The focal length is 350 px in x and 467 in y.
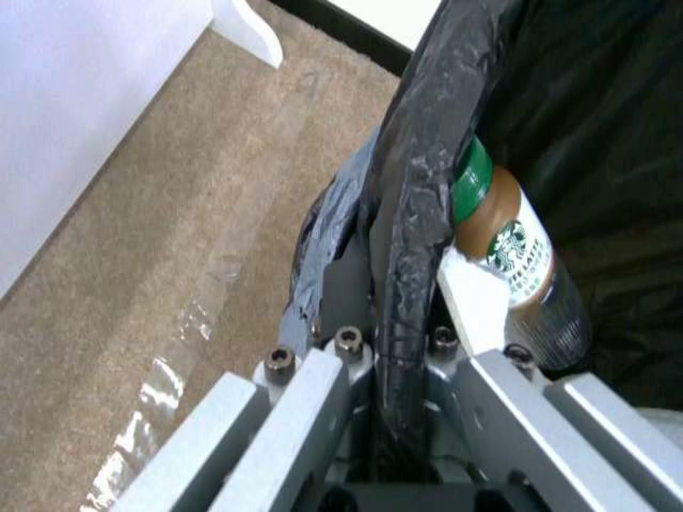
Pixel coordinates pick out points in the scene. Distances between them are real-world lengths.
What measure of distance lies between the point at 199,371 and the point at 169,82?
1.278 ft

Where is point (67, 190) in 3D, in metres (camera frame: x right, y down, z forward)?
(-0.386, -0.068, 0.485)

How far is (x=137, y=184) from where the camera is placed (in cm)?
53.8

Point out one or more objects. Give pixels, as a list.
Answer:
- coffee bottle (509, 249)

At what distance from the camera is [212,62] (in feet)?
2.10

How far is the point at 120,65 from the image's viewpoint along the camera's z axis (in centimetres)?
50.5

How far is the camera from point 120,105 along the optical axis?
20.71 inches

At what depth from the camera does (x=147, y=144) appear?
1.847ft

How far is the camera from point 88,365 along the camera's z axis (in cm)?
44.8

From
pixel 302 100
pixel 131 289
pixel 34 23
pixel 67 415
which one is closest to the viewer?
pixel 34 23

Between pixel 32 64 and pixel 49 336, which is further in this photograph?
pixel 49 336

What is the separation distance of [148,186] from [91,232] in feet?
0.30

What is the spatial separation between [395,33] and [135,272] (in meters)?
0.55

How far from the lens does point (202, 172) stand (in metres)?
0.56

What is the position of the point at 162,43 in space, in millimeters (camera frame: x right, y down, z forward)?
(-294, -262, 569)

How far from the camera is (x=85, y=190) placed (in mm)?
518

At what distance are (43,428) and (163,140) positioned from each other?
343mm

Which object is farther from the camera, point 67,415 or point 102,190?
point 102,190
